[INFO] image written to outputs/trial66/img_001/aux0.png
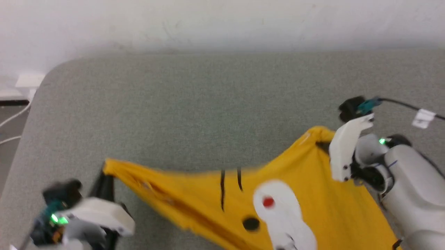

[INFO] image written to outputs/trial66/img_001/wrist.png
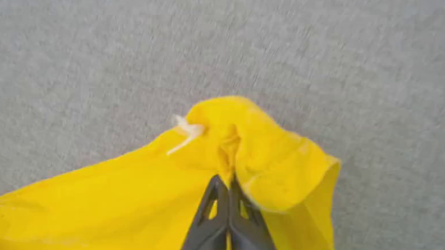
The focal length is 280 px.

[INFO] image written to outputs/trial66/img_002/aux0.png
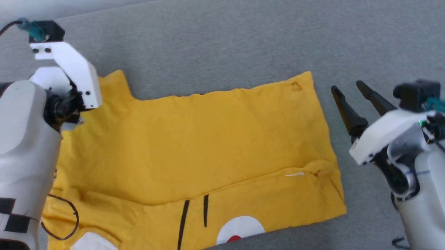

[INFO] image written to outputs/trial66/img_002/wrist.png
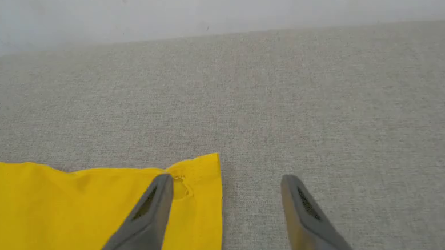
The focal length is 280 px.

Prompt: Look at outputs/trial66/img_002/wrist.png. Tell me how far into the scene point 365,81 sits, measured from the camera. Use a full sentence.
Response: From the look of it, point 365,81 is 0.252 m from the camera.

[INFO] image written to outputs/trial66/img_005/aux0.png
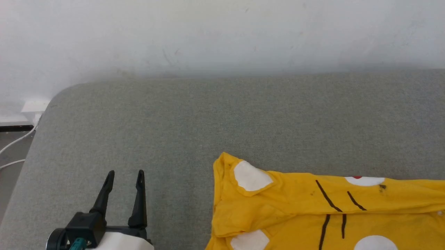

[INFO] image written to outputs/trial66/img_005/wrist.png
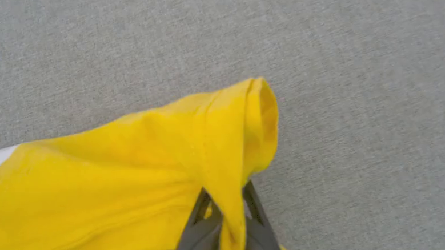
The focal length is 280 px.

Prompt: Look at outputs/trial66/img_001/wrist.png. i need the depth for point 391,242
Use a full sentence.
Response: Measured from the camera, point 391,242 is 0.118 m away.

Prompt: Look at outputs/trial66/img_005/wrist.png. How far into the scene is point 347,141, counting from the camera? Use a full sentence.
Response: The distance between the lens and point 347,141 is 0.170 m.

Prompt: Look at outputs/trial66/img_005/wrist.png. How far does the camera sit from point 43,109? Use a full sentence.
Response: Looking through the camera, point 43,109 is about 0.193 m away.

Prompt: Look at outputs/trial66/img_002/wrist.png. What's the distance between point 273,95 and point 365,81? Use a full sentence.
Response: The segment joining point 273,95 and point 365,81 has a length of 0.085 m.

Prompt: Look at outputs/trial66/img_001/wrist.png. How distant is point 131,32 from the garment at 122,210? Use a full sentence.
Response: The garment at 122,210 and point 131,32 sit about 0.103 m from each other.

